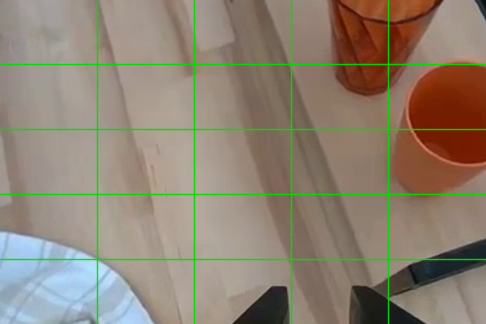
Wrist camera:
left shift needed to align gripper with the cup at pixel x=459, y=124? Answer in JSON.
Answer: {"estimate": false}
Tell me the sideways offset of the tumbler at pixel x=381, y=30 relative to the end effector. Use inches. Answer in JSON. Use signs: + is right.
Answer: {"right_in": 2.3}
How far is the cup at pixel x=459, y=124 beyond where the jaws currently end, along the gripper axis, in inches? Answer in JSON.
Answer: {"estimate_in": 10.5}
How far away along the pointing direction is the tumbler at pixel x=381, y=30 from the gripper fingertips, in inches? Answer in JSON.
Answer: {"estimate_in": 9.7}
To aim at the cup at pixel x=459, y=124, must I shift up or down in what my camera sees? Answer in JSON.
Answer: {"estimate": "up"}
